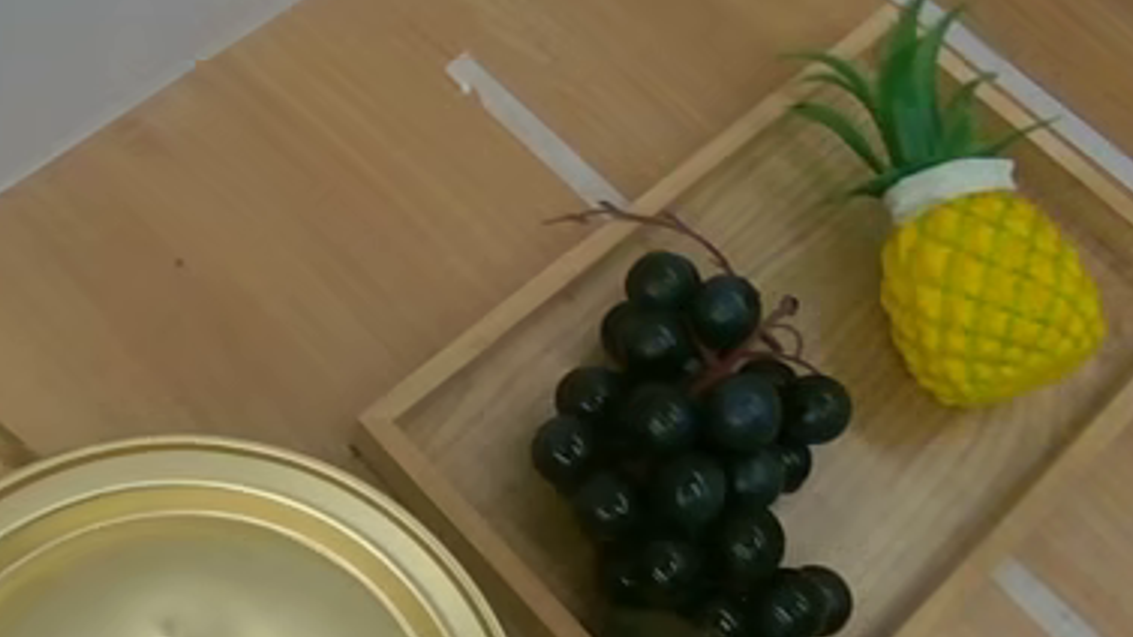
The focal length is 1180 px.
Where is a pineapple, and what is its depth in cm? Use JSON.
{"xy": [993, 304], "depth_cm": 34.6}
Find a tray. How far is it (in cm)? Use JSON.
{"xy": [933, 488], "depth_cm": 37.6}
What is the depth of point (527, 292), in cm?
37.5
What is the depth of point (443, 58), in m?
0.438
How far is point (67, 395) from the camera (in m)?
0.375
